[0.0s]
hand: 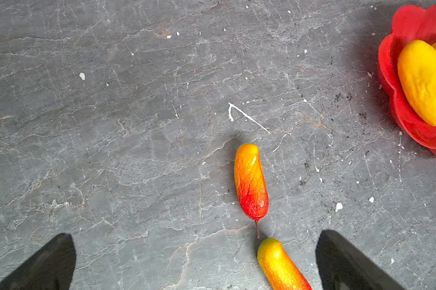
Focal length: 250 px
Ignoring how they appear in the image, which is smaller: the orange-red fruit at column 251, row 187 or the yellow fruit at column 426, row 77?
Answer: The orange-red fruit.
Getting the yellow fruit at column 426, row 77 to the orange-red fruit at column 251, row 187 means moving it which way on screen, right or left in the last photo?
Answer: Left.
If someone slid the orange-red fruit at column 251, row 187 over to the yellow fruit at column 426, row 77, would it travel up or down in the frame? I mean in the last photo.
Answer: Up.
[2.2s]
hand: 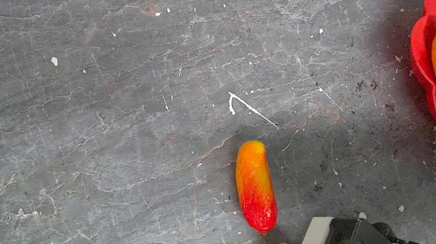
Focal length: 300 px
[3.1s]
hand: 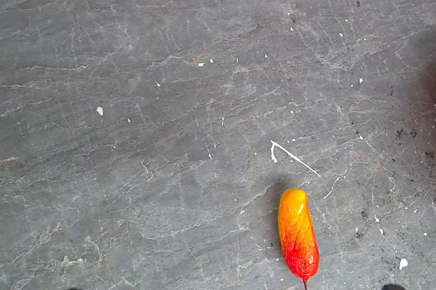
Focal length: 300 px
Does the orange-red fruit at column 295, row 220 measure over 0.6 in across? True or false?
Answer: True.
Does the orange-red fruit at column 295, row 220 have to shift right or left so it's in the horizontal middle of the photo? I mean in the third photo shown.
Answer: Left.
